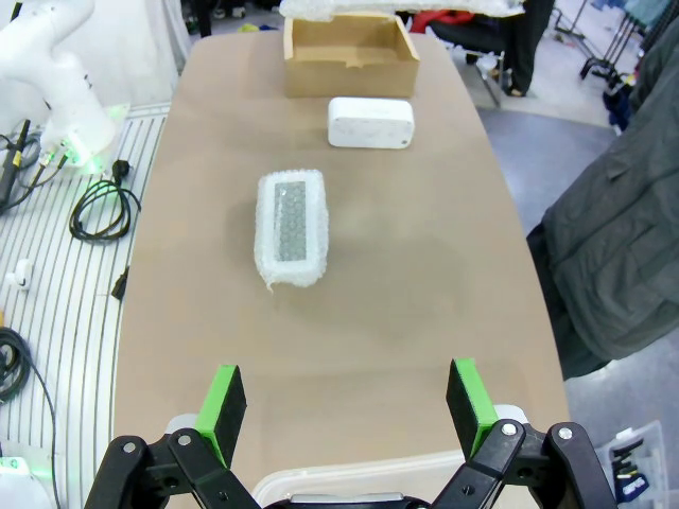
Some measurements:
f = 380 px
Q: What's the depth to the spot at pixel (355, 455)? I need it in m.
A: Looking through the camera, the spot at pixel (355, 455) is about 0.408 m away.
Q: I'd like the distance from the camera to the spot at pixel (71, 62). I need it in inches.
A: Relative to the camera, the spot at pixel (71, 62) sits at a depth of 22.6 in.
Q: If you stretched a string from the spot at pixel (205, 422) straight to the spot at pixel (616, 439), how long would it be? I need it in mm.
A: Taking depth into account, the spot at pixel (205, 422) and the spot at pixel (616, 439) are 1682 mm apart.
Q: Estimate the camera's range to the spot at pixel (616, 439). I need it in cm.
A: Measured from the camera, the spot at pixel (616, 439) is 114.4 cm away.
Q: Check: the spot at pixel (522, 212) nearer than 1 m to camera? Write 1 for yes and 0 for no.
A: 0
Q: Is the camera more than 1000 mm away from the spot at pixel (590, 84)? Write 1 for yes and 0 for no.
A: 1
